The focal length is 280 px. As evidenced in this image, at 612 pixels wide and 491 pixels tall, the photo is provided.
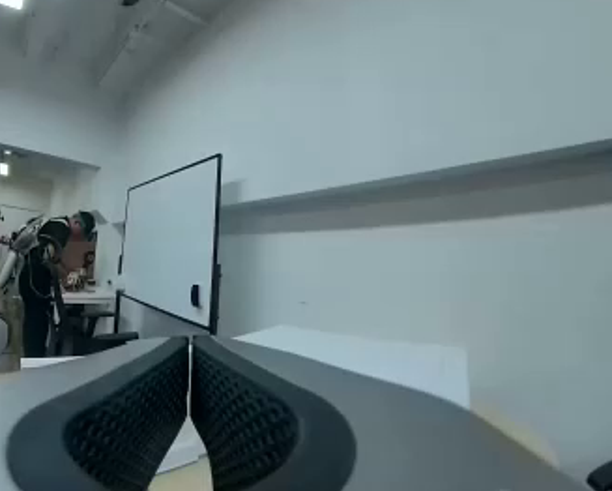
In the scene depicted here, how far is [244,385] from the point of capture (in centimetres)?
8.3

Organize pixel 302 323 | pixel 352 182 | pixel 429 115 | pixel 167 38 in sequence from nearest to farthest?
pixel 429 115 < pixel 352 182 < pixel 302 323 < pixel 167 38

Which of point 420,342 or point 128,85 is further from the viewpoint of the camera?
point 128,85

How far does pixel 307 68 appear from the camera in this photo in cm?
120.9

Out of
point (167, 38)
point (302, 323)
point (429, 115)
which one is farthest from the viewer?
point (167, 38)

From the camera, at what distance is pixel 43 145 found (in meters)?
1.835

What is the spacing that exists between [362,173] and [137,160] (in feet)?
6.907

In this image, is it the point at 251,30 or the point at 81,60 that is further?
the point at 81,60

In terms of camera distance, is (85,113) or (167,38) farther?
(85,113)

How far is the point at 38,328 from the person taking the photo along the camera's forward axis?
5.308 ft

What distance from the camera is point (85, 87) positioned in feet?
6.967

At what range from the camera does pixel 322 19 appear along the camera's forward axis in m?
1.157

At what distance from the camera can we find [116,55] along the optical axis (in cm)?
187.0

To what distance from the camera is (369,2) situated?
1.025 meters

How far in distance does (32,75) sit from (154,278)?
2.579 metres

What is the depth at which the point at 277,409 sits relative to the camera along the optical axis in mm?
74

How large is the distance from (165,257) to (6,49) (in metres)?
2.859

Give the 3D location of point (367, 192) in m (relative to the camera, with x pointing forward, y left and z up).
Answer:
(1.170, -0.251, 0.208)

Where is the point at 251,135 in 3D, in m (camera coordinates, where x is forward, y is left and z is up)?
(1.391, 0.260, 0.569)

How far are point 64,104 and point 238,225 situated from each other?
2.473 meters

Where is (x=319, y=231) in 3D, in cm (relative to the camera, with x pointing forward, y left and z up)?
(129.3, -5.9, 6.1)

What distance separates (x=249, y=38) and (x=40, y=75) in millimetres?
2386

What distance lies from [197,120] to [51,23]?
178.9cm
